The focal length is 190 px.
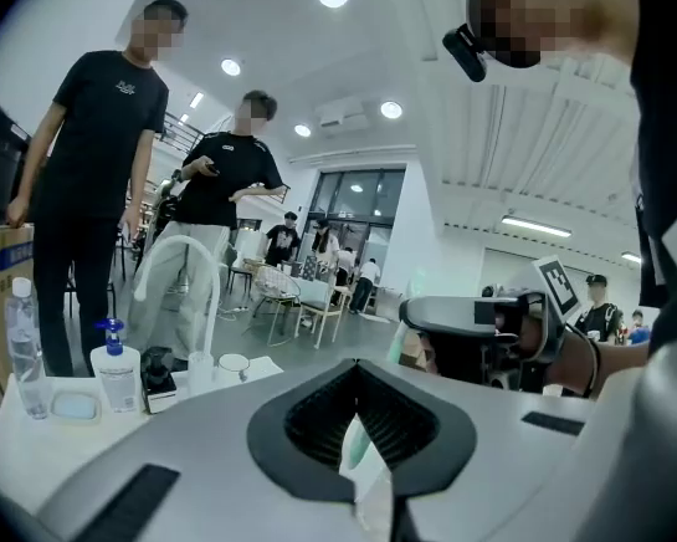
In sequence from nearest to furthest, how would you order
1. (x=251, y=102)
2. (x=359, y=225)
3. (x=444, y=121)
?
(x=251, y=102) → (x=444, y=121) → (x=359, y=225)

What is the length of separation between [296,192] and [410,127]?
580.3 centimetres

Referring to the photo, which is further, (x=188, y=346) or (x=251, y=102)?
(x=188, y=346)

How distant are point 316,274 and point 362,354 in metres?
1.063

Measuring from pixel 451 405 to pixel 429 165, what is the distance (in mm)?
2542

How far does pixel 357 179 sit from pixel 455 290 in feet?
14.621

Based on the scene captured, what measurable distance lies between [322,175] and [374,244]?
11.312 ft

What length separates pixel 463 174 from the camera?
2108 mm

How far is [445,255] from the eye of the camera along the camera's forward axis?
3.968 m

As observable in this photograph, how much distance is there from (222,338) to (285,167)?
267.52 inches

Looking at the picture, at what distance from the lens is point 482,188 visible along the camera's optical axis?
2187 millimetres

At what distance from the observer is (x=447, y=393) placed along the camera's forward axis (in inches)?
2.54

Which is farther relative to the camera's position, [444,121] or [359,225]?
[359,225]

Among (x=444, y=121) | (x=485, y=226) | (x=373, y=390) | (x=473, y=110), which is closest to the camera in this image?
(x=373, y=390)

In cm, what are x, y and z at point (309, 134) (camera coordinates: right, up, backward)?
(-98.5, 439.4, -523.8)

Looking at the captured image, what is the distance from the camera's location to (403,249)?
4.481 metres

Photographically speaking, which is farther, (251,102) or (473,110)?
(473,110)

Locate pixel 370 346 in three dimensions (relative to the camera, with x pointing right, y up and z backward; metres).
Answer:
(0.417, -0.997, -2.358)

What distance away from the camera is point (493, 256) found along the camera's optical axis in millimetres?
3467

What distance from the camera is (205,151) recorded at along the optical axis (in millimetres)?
892

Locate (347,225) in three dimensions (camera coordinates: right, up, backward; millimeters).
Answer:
(261, 1400, -5653)

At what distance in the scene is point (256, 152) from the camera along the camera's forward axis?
3.336ft

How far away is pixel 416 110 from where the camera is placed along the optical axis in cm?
121.6
